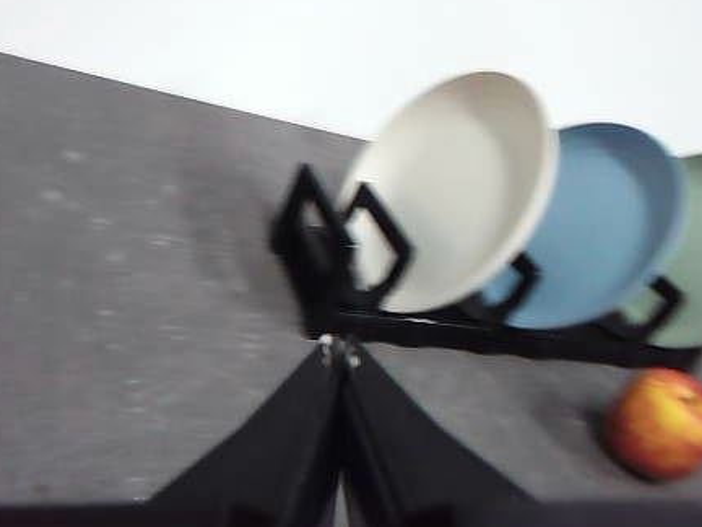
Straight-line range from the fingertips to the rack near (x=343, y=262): 364 mm.
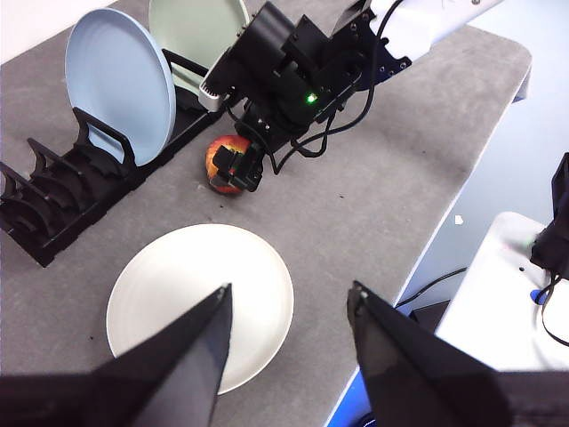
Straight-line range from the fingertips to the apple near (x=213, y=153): 427 mm.
